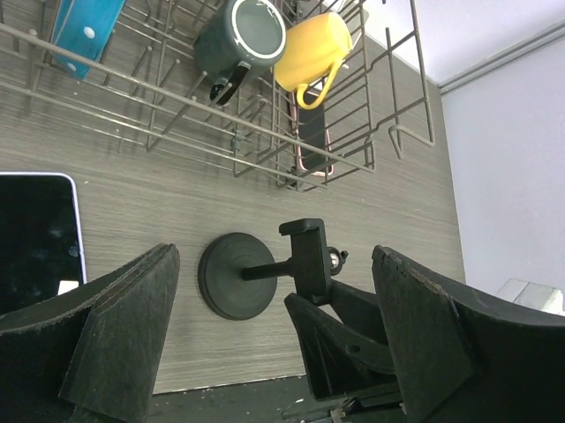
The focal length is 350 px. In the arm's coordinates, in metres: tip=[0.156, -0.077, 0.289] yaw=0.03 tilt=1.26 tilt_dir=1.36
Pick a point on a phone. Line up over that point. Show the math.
Phone: at (41, 251)
Going straight down, the gripper lands at: (114, 293)
Error right in the image: about -0.071 m
Error up in the image: about 0.035 m
Image right, in the arm's axes = (cos(yaw), sin(yaw)) = (cos(0.03), sin(0.03)) = (1.000, 0.030)
Image up, in the arm's axes = (-sin(yaw), cos(yaw)) = (-0.030, 1.000)
Move = error right * image right + error up * image up = -0.071 * (1.000, 0.030) + 0.035 * (-0.030, 1.000) = (-0.072, 0.033) m
Goal = tip + move = (0.156, -0.077) + (-0.072, 0.033) = (0.084, -0.044) m
Distance to move = sqrt((-0.072)^2 + 0.033^2) = 0.079 m
Already lined up (within 0.02 m)? 0.079 >= 0.02, so no
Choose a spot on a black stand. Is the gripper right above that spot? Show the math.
Black stand: at (238, 269)
Going straight down, the gripper lands at: (114, 293)
Error right in the image: about 0.136 m
Error up in the image: about 0.036 m
Image right, in the arm's axes = (cos(yaw), sin(yaw)) = (cos(0.03), sin(0.03)) = (1.000, 0.030)
Image up, in the arm's axes = (-sin(yaw), cos(yaw)) = (-0.030, 1.000)
Move = error right * image right + error up * image up = 0.136 * (1.000, 0.030) + 0.036 * (-0.030, 1.000) = (0.135, 0.040) m
Goal = tip + move = (0.156, -0.077) + (0.135, 0.040) = (0.291, -0.037) m
Distance to move = sqrt(0.135^2 + 0.040^2) = 0.141 m
Lined up (within 0.02 m)? 0.141 >= 0.02, so no
